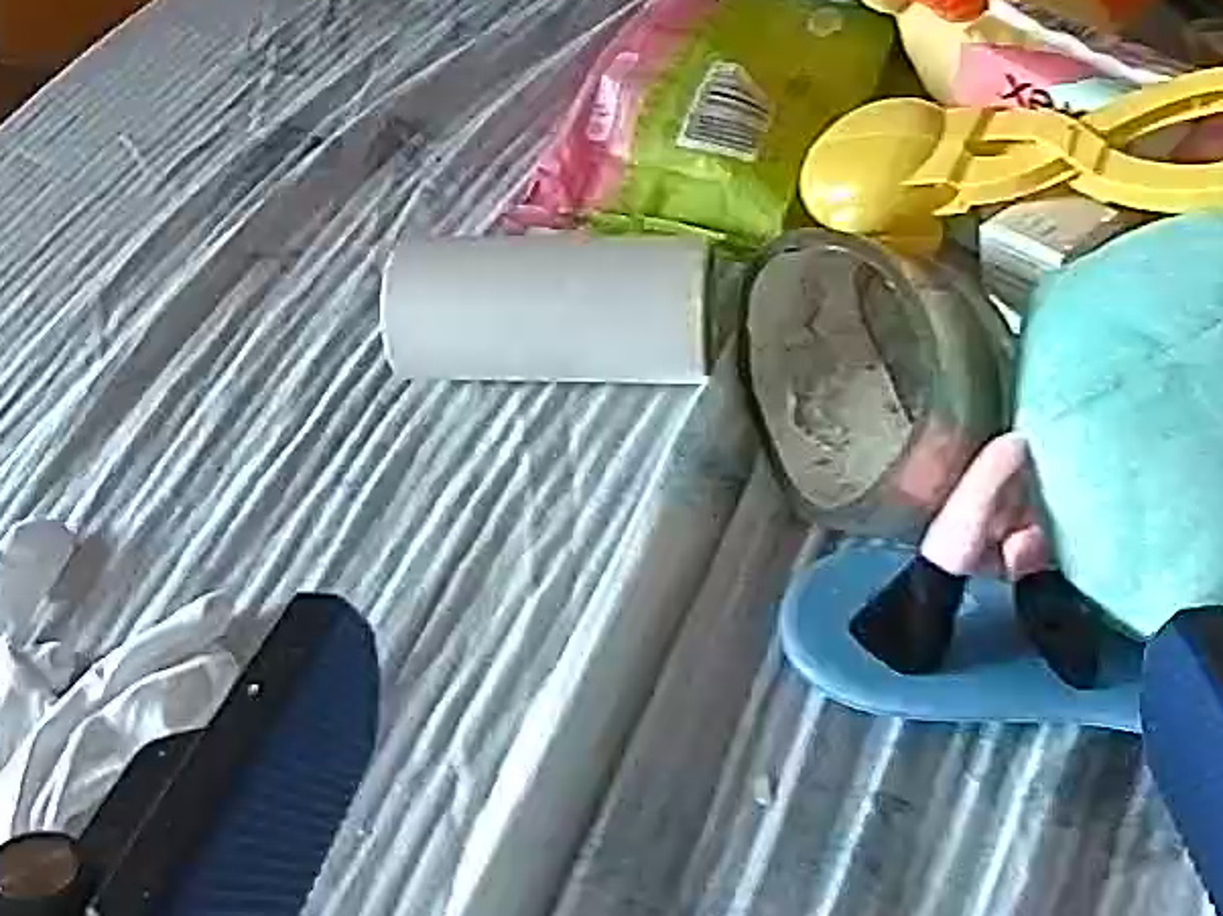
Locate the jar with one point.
<876, 378>

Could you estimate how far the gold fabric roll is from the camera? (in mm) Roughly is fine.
I can't spot any gold fabric roll.

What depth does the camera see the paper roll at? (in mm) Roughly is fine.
364mm.

